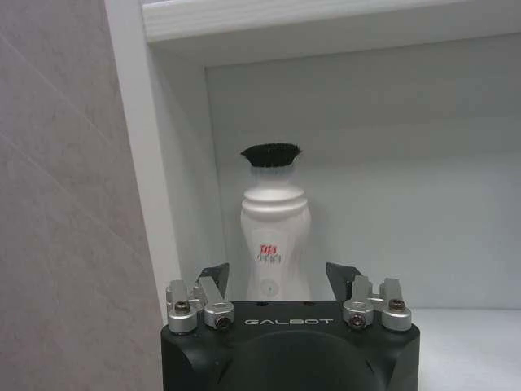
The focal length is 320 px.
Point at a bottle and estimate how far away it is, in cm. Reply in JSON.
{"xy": [275, 219], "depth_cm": 18.8}
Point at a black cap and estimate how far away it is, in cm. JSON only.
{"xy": [264, 155], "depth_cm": 18.6}
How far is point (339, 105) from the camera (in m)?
0.234
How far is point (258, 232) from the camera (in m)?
0.192
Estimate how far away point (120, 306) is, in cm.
31.7
